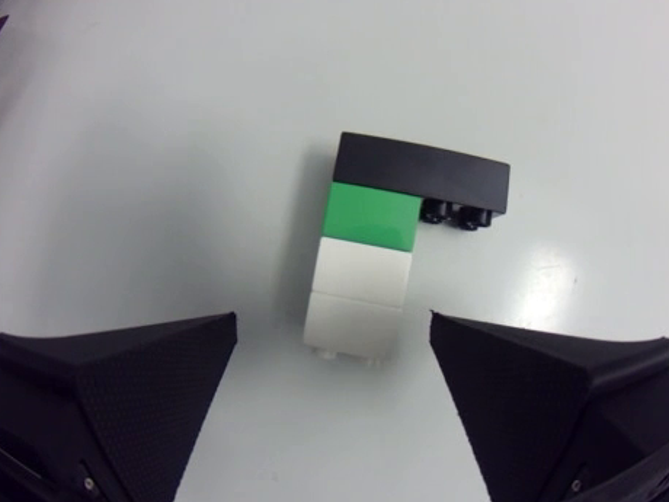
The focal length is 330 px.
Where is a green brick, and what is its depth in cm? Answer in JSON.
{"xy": [371, 216], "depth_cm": 11.3}
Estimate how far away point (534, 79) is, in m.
0.138
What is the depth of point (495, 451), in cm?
6.5
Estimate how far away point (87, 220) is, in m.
0.160
